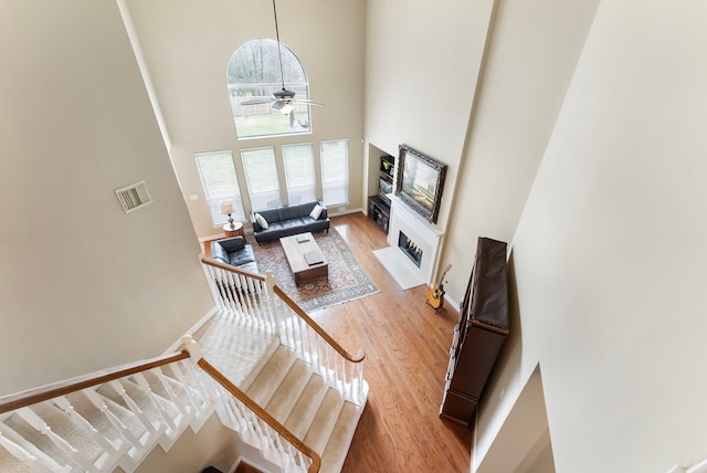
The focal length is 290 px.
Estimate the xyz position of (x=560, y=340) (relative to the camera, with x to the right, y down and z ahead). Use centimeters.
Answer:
(129, 65, 182)

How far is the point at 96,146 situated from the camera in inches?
104

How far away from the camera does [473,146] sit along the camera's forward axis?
4.54 metres

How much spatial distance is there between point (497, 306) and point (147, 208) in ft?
12.7

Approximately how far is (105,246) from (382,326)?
414 cm

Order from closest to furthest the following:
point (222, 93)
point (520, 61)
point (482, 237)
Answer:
point (520, 61), point (482, 237), point (222, 93)

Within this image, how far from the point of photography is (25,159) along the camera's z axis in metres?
2.22

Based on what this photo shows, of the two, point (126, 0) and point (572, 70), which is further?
point (126, 0)

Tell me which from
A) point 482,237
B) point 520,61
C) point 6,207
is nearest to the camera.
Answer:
point 6,207

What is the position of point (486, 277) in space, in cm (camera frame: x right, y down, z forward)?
(151, 47, 331)

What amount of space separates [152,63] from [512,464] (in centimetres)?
861

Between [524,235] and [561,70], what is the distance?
180cm

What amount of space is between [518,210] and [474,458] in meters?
3.10

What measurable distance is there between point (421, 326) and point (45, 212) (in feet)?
16.7

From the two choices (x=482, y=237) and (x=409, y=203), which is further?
(x=409, y=203)

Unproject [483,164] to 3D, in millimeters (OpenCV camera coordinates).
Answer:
(1960, -1092, 4387)

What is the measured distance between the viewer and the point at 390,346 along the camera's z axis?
4918mm

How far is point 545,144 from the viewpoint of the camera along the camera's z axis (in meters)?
3.38

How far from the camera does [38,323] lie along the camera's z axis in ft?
7.84

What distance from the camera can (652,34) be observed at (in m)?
1.53

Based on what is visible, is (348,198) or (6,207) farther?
(348,198)

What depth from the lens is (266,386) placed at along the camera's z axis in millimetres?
3482

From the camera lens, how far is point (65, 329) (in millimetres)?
2557
